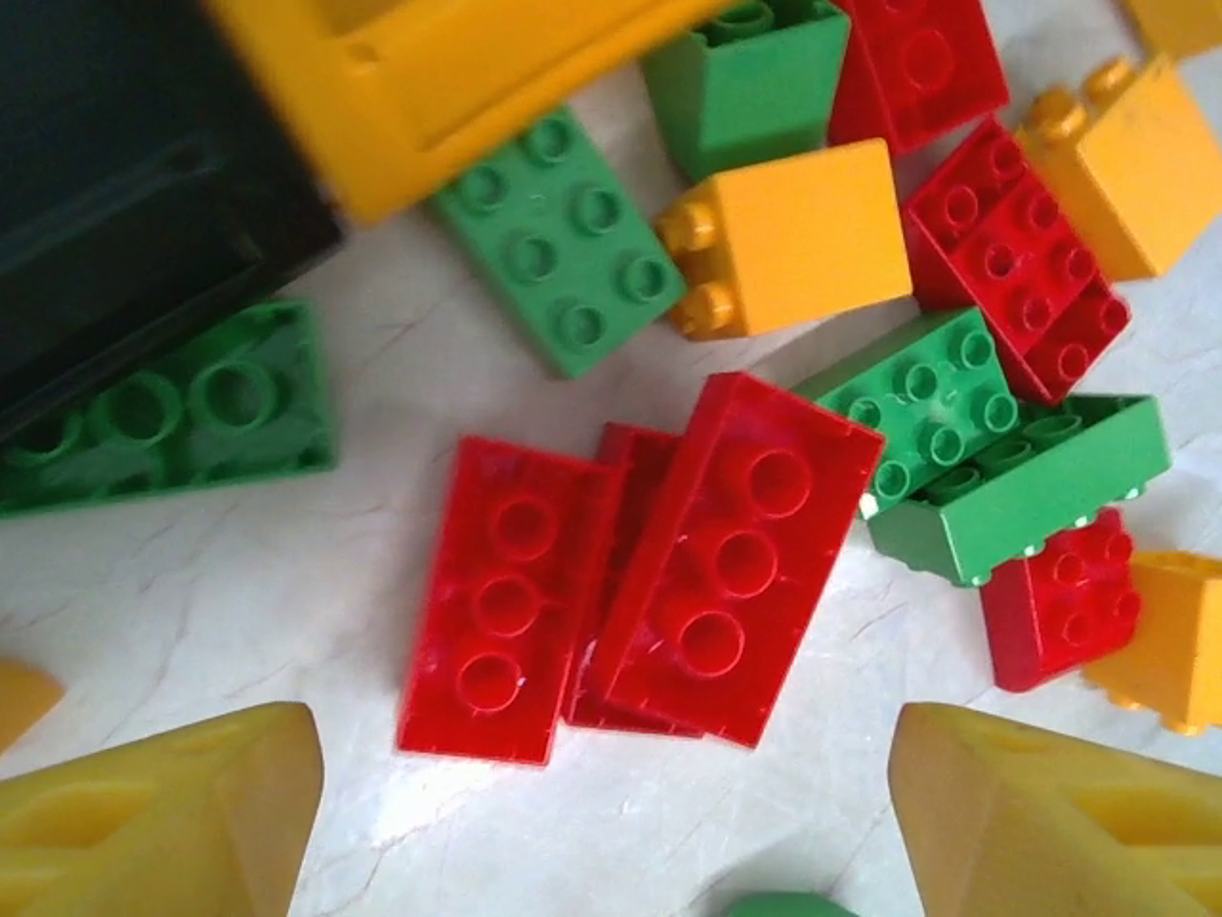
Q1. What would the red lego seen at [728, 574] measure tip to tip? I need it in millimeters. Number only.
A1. 63

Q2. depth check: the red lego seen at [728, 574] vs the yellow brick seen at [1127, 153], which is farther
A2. yellow brick

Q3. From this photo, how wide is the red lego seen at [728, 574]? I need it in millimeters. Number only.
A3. 35

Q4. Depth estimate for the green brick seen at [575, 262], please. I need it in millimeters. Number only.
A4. 149

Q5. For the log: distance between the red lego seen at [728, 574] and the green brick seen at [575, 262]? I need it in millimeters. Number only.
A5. 67

